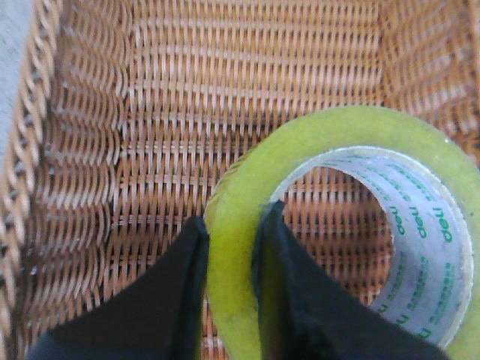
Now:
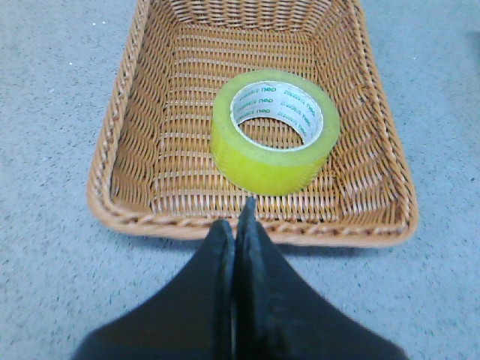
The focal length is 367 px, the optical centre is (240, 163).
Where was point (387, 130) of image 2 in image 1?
out of view
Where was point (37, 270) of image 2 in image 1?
out of view
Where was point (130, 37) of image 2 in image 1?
[24, 59]
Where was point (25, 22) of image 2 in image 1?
out of view
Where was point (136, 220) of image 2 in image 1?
out of view
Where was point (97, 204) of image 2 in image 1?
out of view
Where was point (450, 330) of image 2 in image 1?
out of view
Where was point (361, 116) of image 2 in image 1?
hidden
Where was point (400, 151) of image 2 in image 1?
out of view
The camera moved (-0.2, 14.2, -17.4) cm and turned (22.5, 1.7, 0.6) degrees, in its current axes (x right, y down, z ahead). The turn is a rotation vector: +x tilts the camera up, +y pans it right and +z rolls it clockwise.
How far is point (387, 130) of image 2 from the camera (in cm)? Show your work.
In image 1: out of view, so can't triangulate
Depth ≈ 32.3 cm
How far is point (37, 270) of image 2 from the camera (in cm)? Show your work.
In image 1: out of view, so can't triangulate
Depth ≈ 28.2 cm
